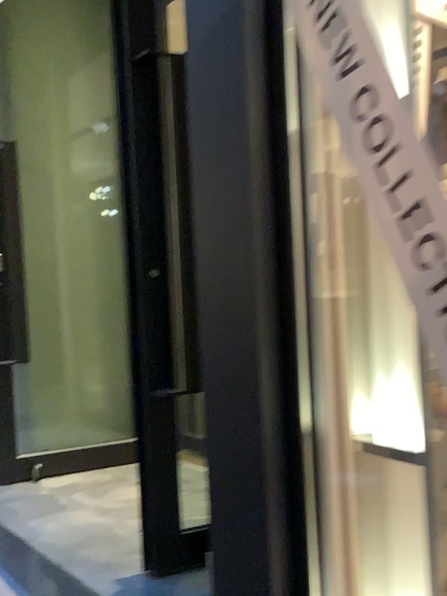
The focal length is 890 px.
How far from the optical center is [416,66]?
241cm

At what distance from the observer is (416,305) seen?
4.98 feet

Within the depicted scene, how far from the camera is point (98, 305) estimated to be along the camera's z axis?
170 inches

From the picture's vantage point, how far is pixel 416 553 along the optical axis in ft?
10.1

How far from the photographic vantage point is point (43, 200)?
428cm

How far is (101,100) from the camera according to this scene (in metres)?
4.44

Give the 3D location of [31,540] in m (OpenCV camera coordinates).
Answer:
(-0.66, 0.84, 3.05)

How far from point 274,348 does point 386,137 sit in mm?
512

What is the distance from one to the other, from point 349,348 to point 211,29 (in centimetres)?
74

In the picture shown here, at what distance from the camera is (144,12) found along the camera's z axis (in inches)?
99.5

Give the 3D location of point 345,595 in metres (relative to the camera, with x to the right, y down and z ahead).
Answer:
(0.26, 0.63, 1.91)

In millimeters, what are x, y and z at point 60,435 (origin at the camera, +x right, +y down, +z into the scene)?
(-795, 672, 4320)

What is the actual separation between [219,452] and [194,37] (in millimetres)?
902

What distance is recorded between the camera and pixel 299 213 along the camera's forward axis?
1831 mm

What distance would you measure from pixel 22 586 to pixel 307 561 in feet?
4.67

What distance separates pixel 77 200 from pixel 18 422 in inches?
43.8

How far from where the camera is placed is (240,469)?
6.19ft
